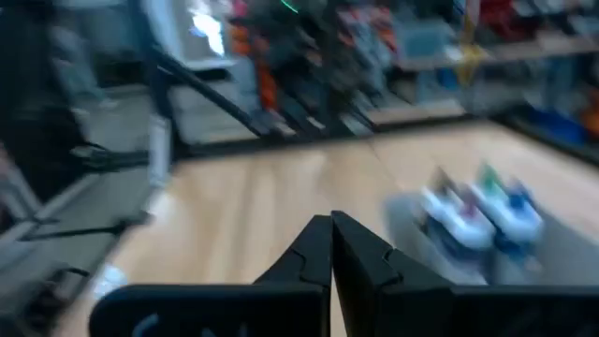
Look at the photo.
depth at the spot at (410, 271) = 6.3 centimeters.
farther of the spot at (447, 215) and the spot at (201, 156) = The spot at (201, 156).
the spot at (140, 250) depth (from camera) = 41.0 centimeters.
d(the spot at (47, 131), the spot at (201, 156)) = 30.2 centimeters.
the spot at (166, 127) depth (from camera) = 63.2 centimeters.
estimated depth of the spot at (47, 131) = 60.5 centimeters.
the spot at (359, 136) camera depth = 68.6 centimeters.
